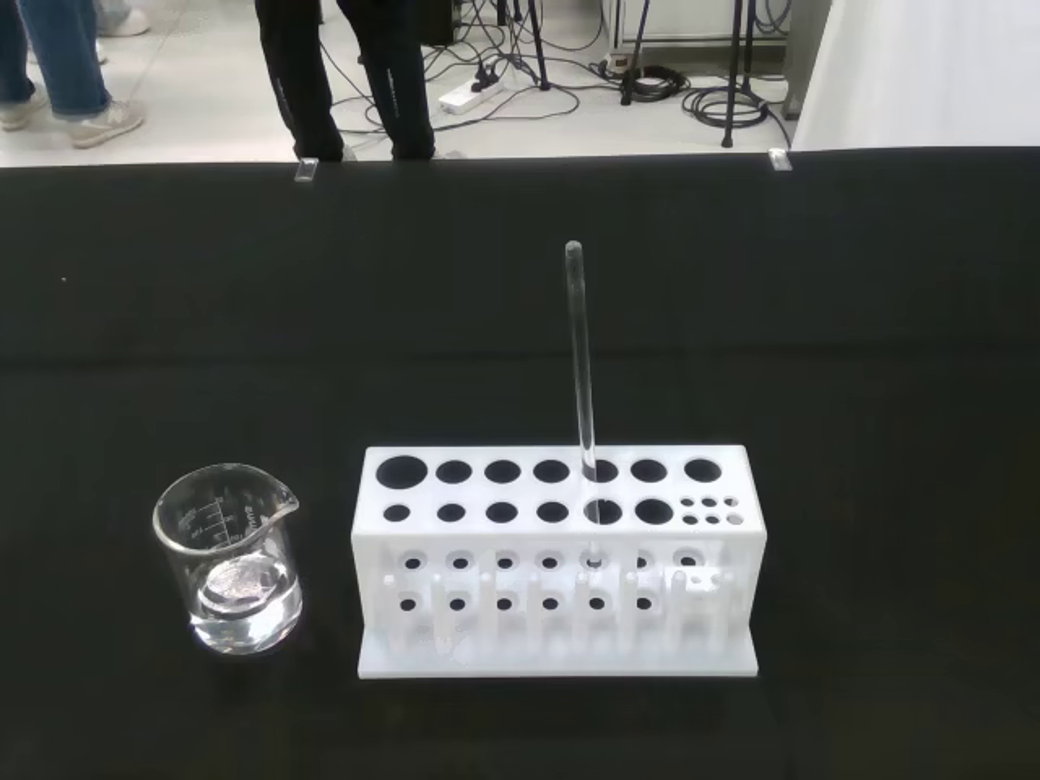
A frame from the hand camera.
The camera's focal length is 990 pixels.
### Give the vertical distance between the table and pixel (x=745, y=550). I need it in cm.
approx. 7.3 centimeters

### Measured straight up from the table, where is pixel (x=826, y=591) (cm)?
approx. 0.0 centimeters

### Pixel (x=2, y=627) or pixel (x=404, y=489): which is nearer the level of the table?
pixel (x=2, y=627)

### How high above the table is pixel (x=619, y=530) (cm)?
approx. 8.6 centimeters

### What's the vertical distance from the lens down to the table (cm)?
approx. 49.4 centimeters

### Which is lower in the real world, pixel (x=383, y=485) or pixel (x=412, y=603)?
pixel (x=412, y=603)

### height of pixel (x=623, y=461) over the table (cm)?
approx. 8.5 centimeters

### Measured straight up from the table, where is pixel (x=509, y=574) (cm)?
approx. 5.3 centimeters

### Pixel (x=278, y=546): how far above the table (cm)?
approx. 6.8 centimeters

